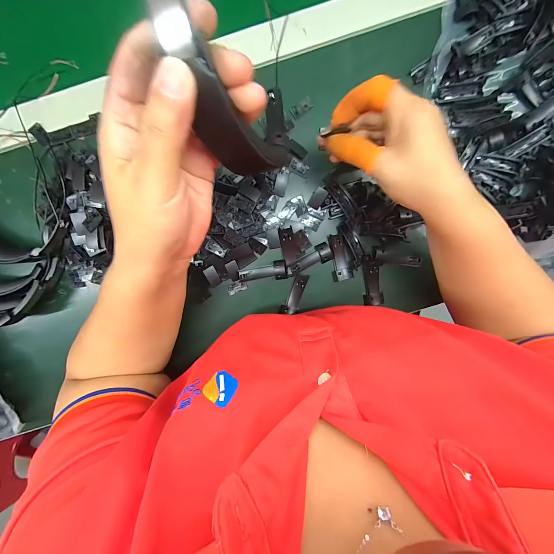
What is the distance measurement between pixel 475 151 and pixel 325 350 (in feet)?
1.02

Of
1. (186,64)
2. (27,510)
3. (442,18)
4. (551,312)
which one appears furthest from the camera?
(442,18)

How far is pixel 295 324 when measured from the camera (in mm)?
248

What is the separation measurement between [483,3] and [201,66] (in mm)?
399

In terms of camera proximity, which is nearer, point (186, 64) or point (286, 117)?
point (186, 64)

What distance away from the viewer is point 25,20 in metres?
0.51

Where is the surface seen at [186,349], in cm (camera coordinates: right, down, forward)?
(-11.9, 9.4, 34.3)

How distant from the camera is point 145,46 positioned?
5.04 inches

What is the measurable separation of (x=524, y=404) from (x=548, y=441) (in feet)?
0.08

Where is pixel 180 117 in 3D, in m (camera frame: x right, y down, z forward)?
(-0.046, -0.076, 0.127)

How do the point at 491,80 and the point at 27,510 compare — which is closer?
the point at 27,510

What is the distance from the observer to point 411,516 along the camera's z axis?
0.474 feet

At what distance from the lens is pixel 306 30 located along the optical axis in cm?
31.6

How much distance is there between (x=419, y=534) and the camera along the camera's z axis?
0.14 meters

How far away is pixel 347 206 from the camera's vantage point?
326mm

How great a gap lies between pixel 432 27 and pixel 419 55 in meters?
0.03

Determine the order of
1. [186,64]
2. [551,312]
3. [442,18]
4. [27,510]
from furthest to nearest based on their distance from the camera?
[442,18] > [551,312] > [27,510] > [186,64]

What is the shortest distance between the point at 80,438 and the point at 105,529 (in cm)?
7.6

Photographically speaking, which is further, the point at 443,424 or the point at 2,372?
the point at 2,372

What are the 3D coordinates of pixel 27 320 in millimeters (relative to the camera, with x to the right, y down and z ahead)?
(-363, 63, 375)

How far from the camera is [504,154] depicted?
13.51 inches

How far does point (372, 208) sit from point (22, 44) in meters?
0.74

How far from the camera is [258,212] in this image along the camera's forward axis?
335 mm
